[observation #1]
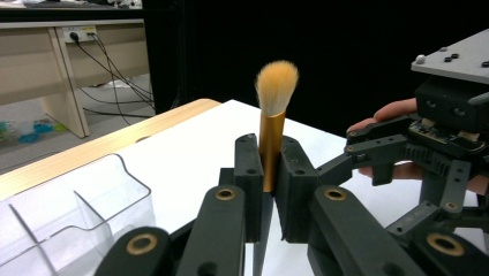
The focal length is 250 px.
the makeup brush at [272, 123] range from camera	0.09 m.
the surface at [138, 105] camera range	2.03 m.
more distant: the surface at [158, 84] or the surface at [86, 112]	The surface at [86, 112].
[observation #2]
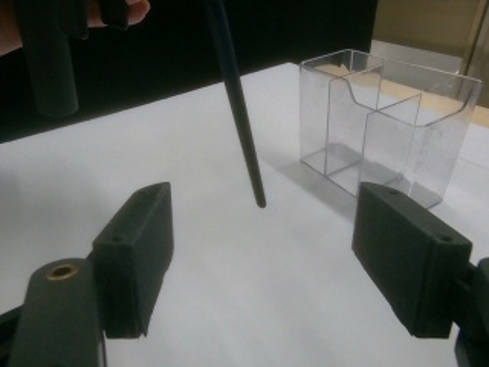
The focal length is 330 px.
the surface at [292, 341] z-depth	0.20 m.
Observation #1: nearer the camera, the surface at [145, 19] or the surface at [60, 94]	The surface at [145, 19].
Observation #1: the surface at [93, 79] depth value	1.51 m.
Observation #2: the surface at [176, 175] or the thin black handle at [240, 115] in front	The thin black handle at [240, 115].
